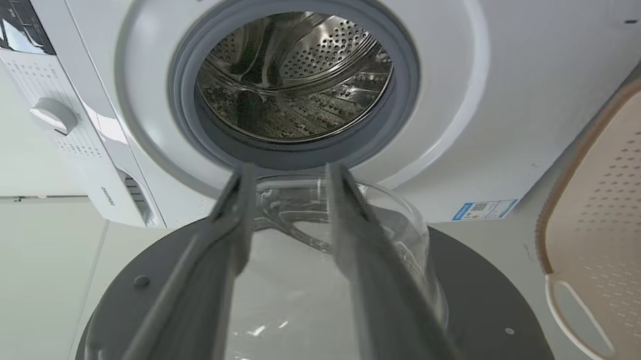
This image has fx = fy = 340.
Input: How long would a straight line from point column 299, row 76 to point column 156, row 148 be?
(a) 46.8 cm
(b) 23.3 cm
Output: a
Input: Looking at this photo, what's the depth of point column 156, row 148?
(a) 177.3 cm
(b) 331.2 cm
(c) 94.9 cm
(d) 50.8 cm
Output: d
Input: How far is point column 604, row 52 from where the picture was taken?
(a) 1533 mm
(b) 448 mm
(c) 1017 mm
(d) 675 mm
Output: b
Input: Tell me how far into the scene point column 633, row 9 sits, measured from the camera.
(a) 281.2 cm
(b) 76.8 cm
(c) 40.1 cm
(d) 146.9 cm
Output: c
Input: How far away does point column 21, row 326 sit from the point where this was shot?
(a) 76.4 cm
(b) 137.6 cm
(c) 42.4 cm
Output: b
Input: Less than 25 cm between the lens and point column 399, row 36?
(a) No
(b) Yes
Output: a
